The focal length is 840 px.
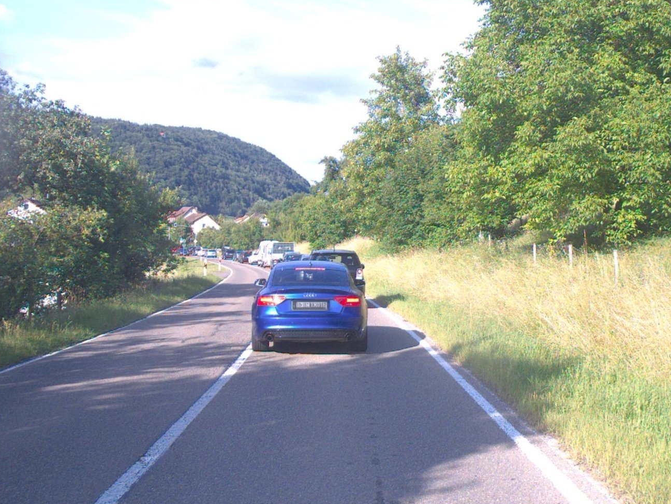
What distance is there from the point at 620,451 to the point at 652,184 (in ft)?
60.3

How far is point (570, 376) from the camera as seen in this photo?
9.51m

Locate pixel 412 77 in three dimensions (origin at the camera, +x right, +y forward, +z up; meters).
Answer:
(5.27, 57.26, 11.42)

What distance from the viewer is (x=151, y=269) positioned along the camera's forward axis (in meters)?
33.4

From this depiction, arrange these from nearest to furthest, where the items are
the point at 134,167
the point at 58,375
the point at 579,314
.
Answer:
the point at 58,375, the point at 579,314, the point at 134,167

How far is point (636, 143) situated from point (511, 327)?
11.1m

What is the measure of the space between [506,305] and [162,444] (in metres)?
11.4

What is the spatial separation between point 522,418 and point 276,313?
523cm

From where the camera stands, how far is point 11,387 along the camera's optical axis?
9863 millimetres

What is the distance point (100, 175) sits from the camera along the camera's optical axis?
2615cm

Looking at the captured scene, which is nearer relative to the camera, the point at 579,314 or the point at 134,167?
the point at 579,314

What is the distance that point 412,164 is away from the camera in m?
51.1

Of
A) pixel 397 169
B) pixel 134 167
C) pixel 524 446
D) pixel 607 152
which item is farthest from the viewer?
pixel 397 169

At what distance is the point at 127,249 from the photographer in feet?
85.0

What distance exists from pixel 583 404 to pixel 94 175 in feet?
68.3

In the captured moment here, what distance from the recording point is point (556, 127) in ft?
74.8

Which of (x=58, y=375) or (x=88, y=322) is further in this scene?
(x=88, y=322)

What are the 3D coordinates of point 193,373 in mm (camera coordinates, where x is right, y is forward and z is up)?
(-1823, 10925, -1486)

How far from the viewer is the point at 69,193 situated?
24.8m

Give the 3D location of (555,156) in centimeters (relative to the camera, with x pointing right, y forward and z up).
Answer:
(616, 2302, 254)

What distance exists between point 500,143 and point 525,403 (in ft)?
79.6

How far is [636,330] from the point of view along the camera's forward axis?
10.7 m
